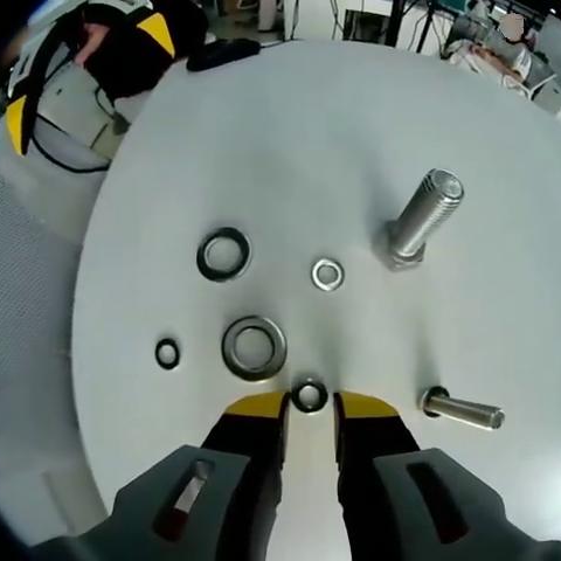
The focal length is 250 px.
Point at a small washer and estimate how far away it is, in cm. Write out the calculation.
Pixel: (326, 263)
Edge pixels: (312, 267), (342, 282)
Apparent span = sqrt((342 - 312)^2 + (282 - 267)^2) = 34 px
Actual span ≈ 1.9 cm
Depth = focal length * actual span / apparent span = 250 * 1.9 / 34 = 14.0 cm
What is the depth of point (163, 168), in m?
0.169
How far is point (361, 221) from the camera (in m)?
0.152
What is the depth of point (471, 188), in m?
0.164
